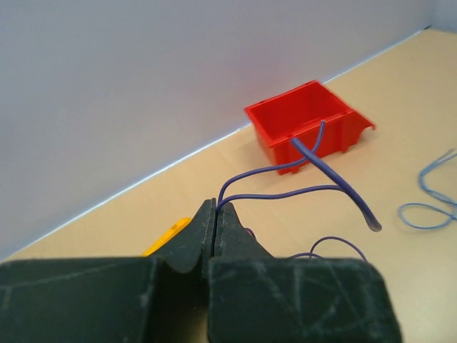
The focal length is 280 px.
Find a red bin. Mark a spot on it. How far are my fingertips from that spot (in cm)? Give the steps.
Where the fingertips would meet: at (219, 206), depth ≈ 14.9 cm
Red bin: at (290, 114), depth ≈ 51.4 cm
Forward = object depth − fingertip depth = 51.4 − 14.9 = 36.5 cm
Right of the fingertips ≈ 11.7 cm
Down from the fingertips ≈ -12.8 cm
Total distance = √(forward² + right² + down²) = √(36.5² + 11.7² + (-12.8)²) = 40.4 cm
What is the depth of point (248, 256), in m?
0.08
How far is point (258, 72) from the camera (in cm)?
54.1
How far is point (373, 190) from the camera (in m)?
0.40
